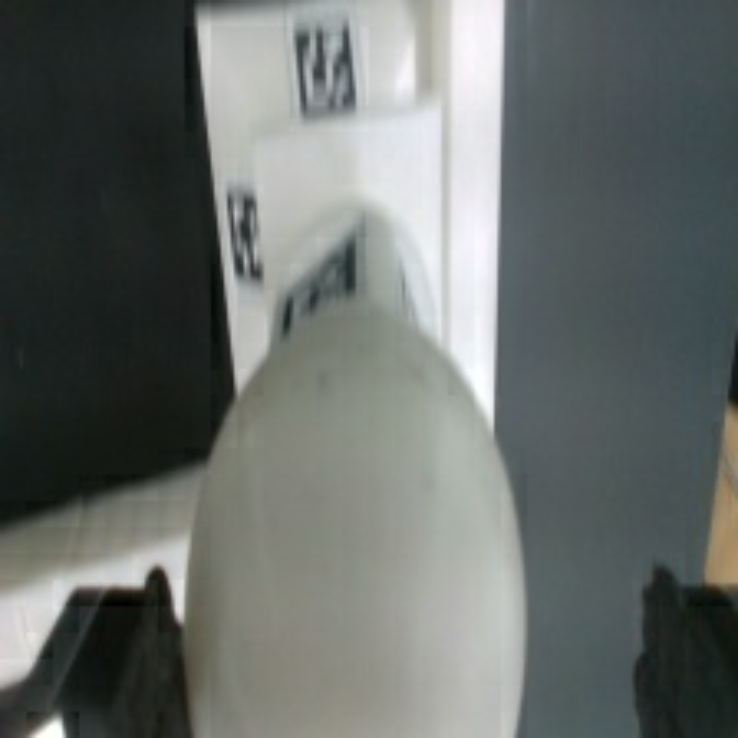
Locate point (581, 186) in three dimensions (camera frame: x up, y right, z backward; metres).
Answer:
(0.046, 0.096, -0.242)

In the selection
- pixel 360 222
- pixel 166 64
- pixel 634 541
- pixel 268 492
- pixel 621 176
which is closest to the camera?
pixel 268 492

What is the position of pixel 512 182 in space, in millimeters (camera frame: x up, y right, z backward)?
(45, 62, -233)

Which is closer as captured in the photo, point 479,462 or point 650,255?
point 479,462

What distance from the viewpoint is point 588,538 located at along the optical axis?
0.928 feet

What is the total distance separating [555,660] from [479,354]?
0.136m

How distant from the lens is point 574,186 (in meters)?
0.241

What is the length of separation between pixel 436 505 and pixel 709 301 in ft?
0.831

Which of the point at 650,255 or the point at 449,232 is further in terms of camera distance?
the point at 650,255

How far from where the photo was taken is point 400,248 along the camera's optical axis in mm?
152

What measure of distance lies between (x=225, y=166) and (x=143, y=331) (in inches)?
2.02

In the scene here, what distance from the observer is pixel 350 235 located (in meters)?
0.146

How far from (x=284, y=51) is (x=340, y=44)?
2.1 cm

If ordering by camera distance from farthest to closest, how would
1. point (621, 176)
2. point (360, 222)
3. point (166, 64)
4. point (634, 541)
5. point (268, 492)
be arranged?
point (634, 541) → point (621, 176) → point (166, 64) → point (360, 222) → point (268, 492)

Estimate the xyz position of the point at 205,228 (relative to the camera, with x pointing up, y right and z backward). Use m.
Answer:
(0.030, -0.066, -0.205)

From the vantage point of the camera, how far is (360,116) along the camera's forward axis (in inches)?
5.80

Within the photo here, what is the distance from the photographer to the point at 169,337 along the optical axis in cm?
20.9

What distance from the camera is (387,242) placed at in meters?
0.147

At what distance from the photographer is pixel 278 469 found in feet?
0.276

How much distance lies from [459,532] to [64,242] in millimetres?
175

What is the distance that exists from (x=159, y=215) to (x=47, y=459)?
0.072 m

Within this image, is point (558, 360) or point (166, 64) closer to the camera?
point (166, 64)

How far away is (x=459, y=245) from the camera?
204 mm
